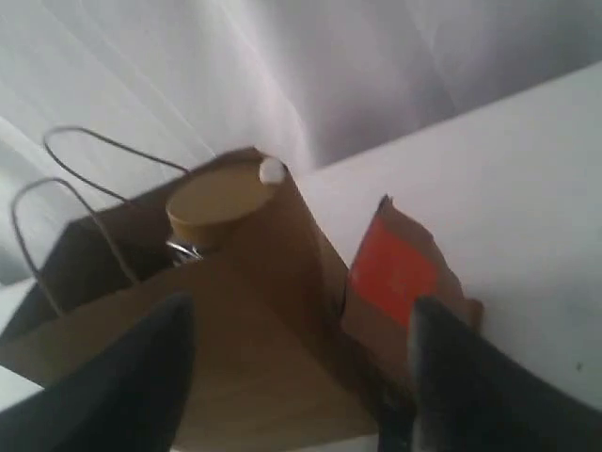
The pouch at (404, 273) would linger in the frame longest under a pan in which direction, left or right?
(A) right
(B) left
A
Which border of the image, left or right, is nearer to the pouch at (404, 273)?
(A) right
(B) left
A
